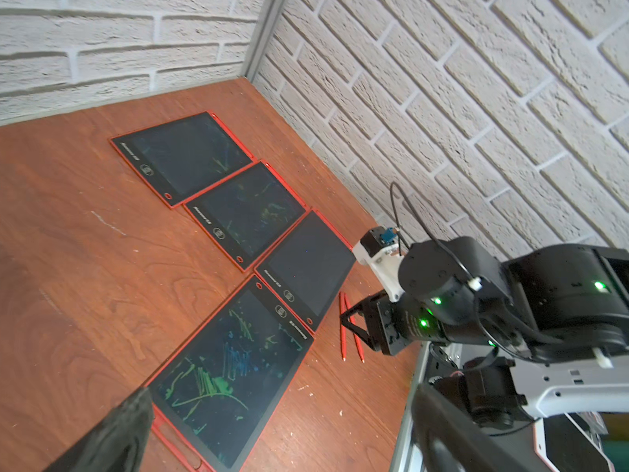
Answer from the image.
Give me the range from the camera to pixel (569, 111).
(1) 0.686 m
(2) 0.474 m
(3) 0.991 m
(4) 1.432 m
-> 2
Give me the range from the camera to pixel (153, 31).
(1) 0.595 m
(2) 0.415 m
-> 2
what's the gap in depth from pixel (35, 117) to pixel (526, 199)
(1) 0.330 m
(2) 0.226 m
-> 2
